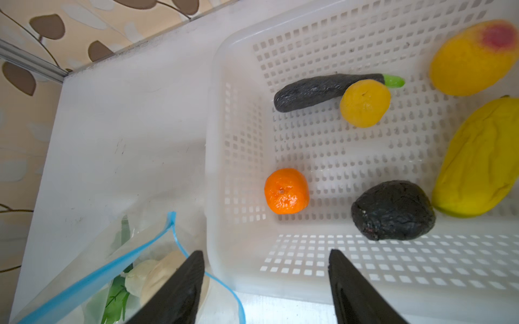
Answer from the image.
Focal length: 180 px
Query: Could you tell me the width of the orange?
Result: The orange: about 54 mm.
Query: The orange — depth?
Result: Somewhere near 221 mm.
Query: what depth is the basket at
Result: The depth is 210 mm.
